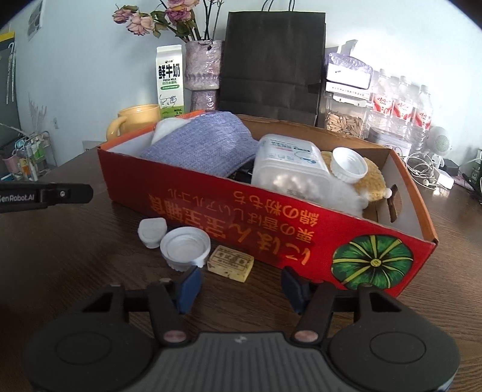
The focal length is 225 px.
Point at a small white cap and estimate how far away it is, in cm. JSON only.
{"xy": [152, 229], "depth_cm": 19.3}
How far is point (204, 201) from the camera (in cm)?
17.1
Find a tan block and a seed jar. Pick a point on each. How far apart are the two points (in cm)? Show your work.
Tan block: at (230, 263), depth ≈ 16.9 cm
Seed jar: at (343, 121), depth ≈ 44.4 cm
Difference in the image plane ≈ 35.4 cm
Depth difference = 44.4 - 16.9 = 27.5 cm
Distance = sqrt(difference in the image plane^2 + depth difference^2) = sqrt(35.4^2 + 27.5^2) = 44.8 cm
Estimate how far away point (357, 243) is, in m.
0.13
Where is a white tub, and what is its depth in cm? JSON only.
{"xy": [286, 169], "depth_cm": 15.6}
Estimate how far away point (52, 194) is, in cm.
11.7
